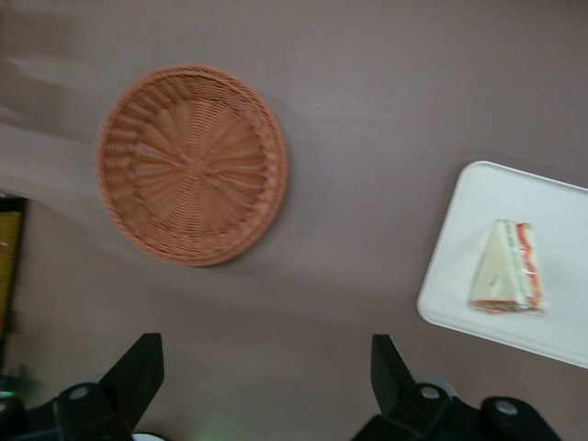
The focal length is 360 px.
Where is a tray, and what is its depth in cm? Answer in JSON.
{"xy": [561, 341], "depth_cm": 55.7}
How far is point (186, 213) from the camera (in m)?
0.574
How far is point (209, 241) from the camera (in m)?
0.564
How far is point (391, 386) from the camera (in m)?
0.114
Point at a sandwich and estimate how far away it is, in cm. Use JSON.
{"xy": [507, 268], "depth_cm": 48.8}
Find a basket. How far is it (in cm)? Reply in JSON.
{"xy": [191, 163], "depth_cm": 56.7}
